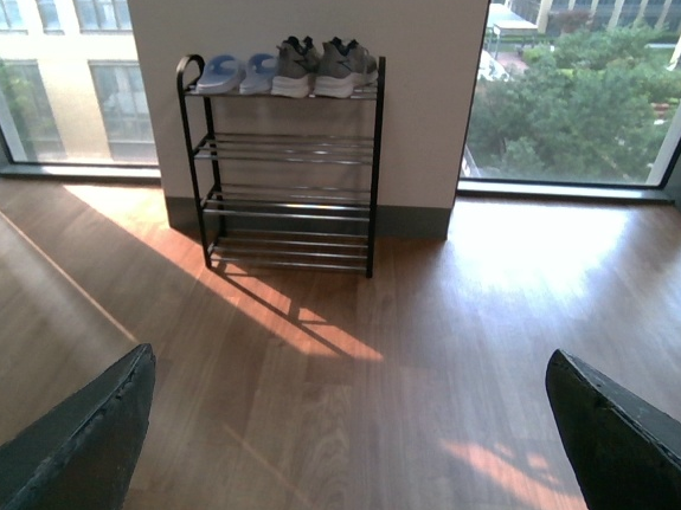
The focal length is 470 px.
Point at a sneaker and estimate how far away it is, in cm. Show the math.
Location: (297, 57)
Edge pixels: (291, 96), (301, 42)
Size in the image = sqrt((301 - 291)**2 + (96 - 42)**2) = 55 px
Actual size ~ 12.7 cm
Depth = focal length * actual size / size in the image = 470 * 12.7 / 55 = 108.5 cm
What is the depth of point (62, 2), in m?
1.612
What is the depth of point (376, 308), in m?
1.235
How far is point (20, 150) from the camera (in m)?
1.958
